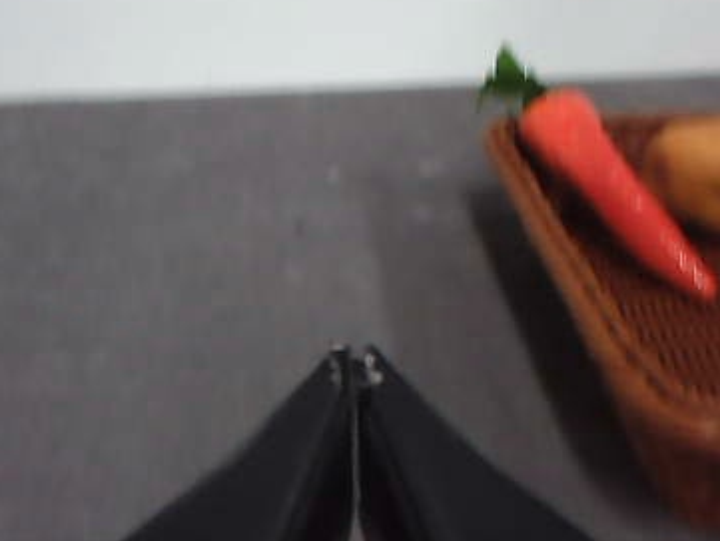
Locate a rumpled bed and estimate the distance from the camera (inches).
rumpled bed not found
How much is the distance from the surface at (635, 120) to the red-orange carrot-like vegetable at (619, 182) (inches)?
3.1 inches
